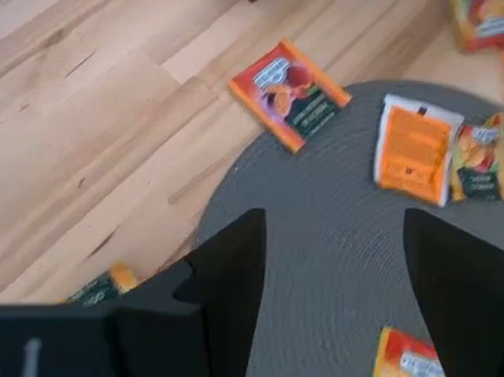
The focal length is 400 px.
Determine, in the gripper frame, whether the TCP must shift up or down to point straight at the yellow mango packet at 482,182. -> down
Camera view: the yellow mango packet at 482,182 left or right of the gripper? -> right
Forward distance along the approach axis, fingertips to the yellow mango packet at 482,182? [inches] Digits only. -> 8.0
